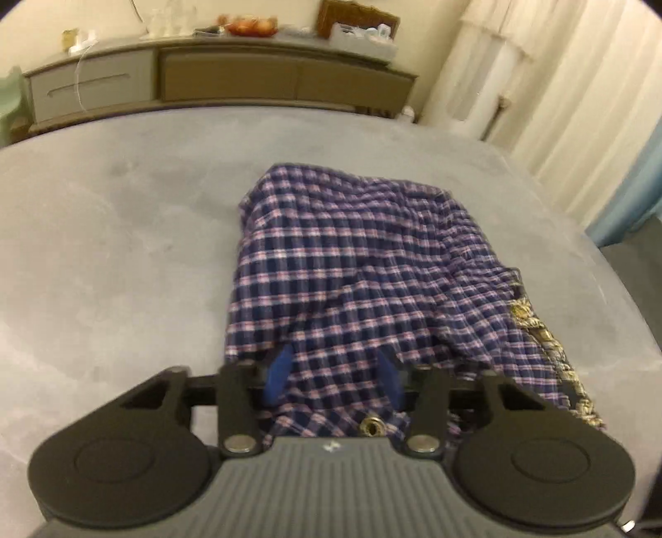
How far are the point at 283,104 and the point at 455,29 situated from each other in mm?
1217

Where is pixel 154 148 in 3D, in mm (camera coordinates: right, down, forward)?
(-191, -143, 269)

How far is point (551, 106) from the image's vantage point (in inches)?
44.17

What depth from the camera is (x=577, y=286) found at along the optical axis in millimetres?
341

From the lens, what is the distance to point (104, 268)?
0.17m

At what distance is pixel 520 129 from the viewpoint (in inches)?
52.81

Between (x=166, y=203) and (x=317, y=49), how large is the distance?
1.20 metres

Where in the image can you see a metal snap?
(373, 426)

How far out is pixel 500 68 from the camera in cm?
114.0

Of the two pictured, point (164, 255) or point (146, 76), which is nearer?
point (164, 255)

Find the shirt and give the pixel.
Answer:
(364,265)

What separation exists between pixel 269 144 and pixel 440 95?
1.55m

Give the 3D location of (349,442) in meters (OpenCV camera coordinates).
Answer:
(0.004, 0.035, 0.062)

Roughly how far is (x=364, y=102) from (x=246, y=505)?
1.48m

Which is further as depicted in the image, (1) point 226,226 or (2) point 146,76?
(2) point 146,76

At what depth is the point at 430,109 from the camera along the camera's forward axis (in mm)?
1511

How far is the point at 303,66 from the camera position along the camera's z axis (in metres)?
1.02

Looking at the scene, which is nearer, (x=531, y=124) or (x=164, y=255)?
(x=164, y=255)

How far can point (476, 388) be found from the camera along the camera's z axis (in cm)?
8.3
